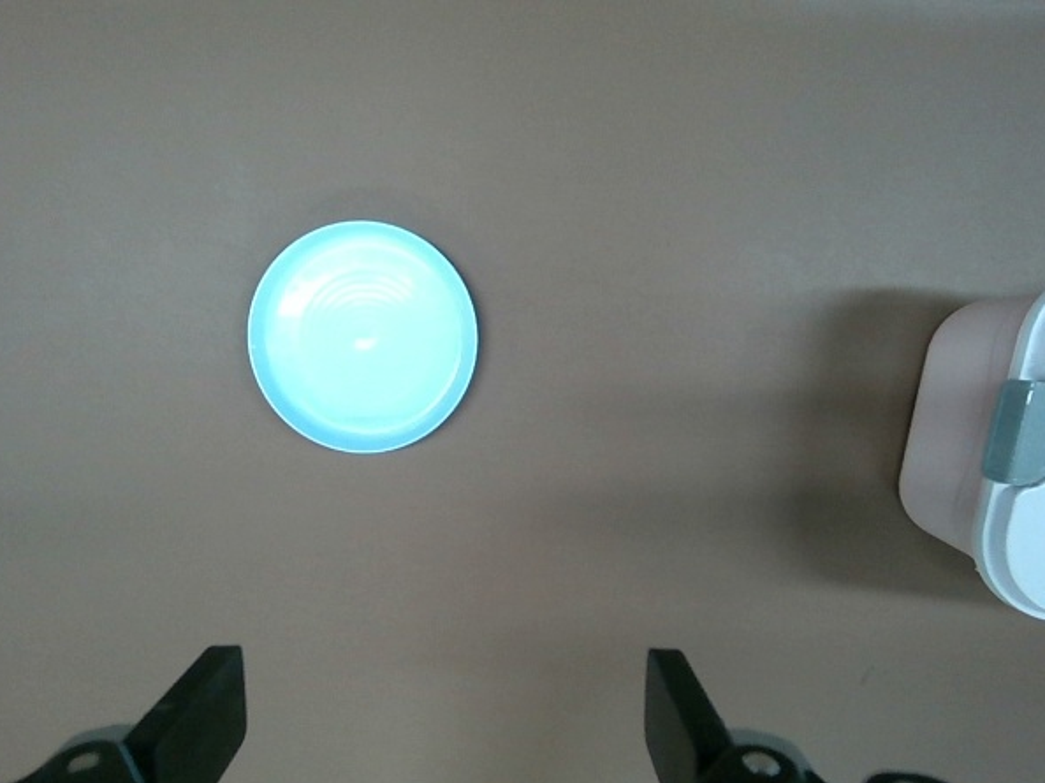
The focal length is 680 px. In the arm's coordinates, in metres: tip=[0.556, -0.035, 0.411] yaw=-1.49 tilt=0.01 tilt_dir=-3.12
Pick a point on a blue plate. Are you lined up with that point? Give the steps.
Blue plate: at (363, 324)
Going straight down, the gripper lands at: (476, 453)
Offset right in the image: about -0.089 m
Offset up in the image: about 0.110 m
Image right, in the arm's axes = (cos(yaw), sin(yaw)) = (cos(-1.49), sin(-1.49)) = (0.081, -0.997)
Image up, in the arm's axes = (-sin(yaw), cos(yaw)) = (0.997, 0.081)
Move = offset right * image right + offset up * image up = -0.089 * (0.081, -0.997) + 0.110 * (0.997, 0.081) = (0.102, 0.098) m
New position = tip + move = (0.556, -0.035) + (0.102, 0.098) = (0.658, 0.063) m
Length of the move = sqrt(0.102^2 + 0.098^2) = 0.141 m
Lined up (within 0.02 m)? 0.141 >= 0.02, so no
